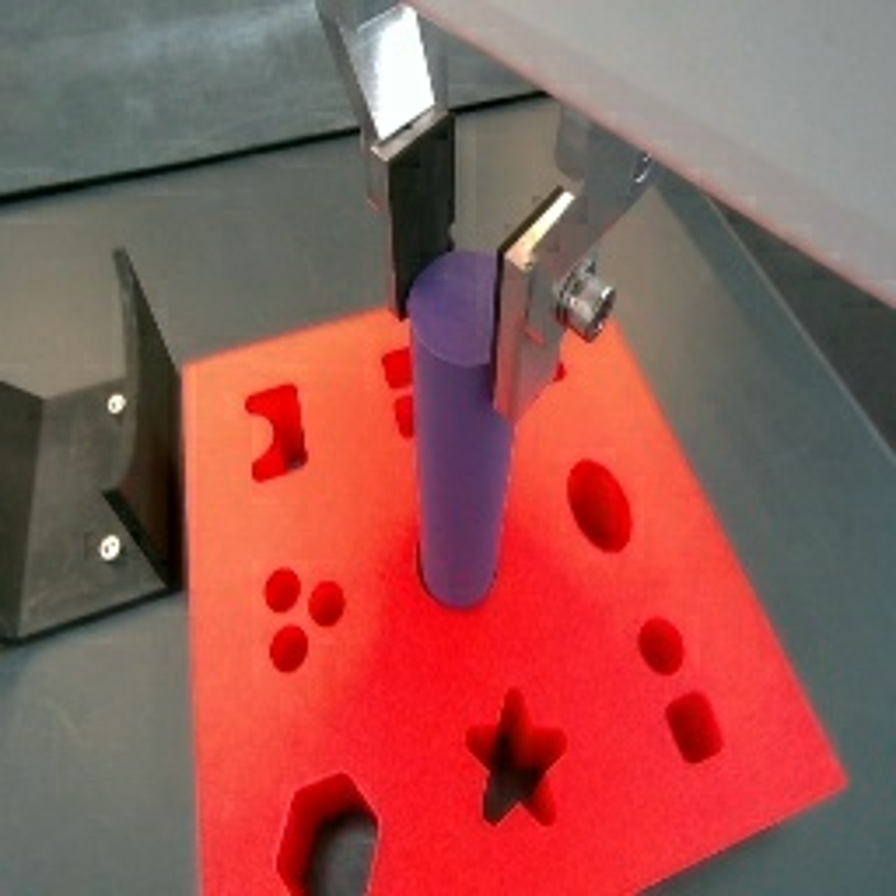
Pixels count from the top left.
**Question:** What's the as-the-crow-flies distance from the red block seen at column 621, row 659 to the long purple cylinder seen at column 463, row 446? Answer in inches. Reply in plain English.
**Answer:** The estimated distance from the long purple cylinder seen at column 463, row 446 to the red block seen at column 621, row 659 is 4.2 inches.

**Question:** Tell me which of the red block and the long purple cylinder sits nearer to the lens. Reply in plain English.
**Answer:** Comparing the red block and the long purple cylinder, the smaller distance from the camera belongs to the long purple cylinder.

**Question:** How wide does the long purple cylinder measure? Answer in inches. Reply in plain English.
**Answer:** For the long purple cylinder, the width is 1.1 inches.

